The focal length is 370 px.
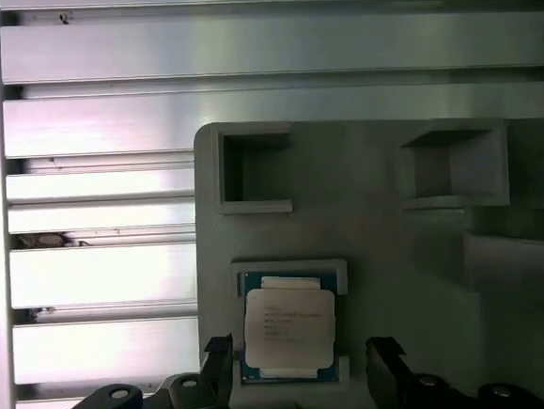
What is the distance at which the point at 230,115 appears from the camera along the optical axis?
200 millimetres

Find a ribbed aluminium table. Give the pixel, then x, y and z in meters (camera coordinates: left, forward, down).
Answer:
[101, 99], at (0.091, 0.199, -0.056)

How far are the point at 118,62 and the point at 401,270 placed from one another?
0.187 meters

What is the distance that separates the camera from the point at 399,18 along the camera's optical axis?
0.661 feet

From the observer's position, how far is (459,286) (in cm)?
19.4

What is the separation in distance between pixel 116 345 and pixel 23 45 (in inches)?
6.60

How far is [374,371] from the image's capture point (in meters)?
0.126

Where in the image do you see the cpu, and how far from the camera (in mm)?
(288, 326), 178 mm

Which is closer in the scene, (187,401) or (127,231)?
(187,401)

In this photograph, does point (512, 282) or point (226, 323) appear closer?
point (512, 282)

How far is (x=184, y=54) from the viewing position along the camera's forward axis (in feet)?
0.657

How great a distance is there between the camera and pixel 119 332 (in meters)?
0.198

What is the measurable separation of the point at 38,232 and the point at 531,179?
0.264 m

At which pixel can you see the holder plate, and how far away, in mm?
(411, 259), 194 mm

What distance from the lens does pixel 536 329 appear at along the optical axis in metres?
0.194

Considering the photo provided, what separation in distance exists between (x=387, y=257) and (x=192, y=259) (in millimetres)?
103

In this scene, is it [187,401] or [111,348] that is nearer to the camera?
[187,401]

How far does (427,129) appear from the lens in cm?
16.4

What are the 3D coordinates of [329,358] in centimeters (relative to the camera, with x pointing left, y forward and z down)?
(-2.8, 17.9, 7.5)

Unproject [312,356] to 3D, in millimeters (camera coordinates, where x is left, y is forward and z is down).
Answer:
(-19, 178, 74)
